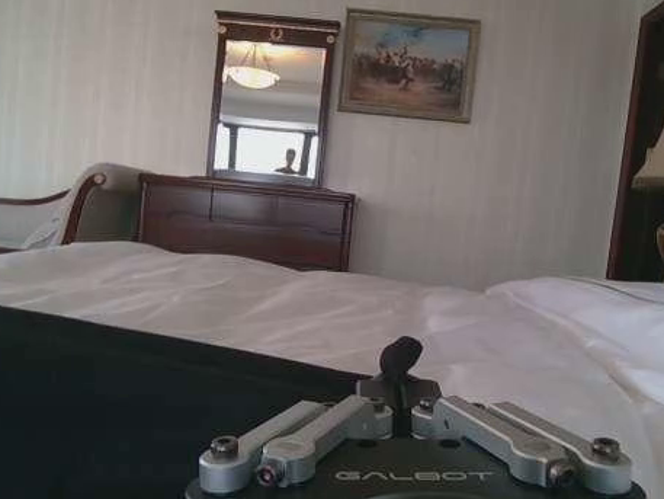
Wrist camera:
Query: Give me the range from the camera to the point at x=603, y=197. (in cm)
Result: 338 centimeters.
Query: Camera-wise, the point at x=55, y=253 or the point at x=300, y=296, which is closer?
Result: The point at x=300, y=296.
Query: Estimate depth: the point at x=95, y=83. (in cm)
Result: 360 centimeters.
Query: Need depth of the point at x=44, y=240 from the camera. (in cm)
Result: 298 centimeters.
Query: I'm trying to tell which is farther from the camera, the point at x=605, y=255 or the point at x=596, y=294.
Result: The point at x=605, y=255.
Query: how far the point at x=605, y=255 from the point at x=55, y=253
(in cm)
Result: 312 centimeters.
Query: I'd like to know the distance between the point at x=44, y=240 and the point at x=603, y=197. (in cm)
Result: 316 centimeters.
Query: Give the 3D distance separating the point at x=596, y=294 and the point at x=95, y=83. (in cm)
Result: 342 centimeters.
